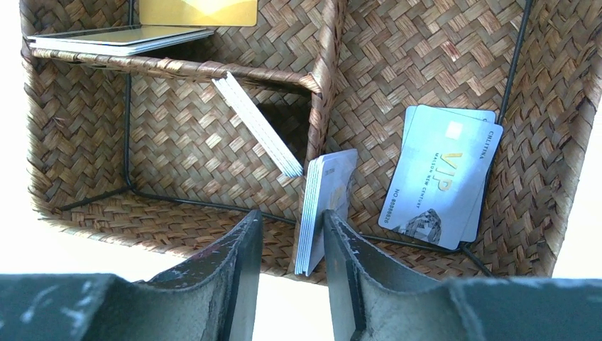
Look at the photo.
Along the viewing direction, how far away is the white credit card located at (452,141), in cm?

19.5 centimeters

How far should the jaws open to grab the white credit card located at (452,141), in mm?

52 millimeters

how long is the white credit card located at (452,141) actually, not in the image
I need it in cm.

8.4 centimeters

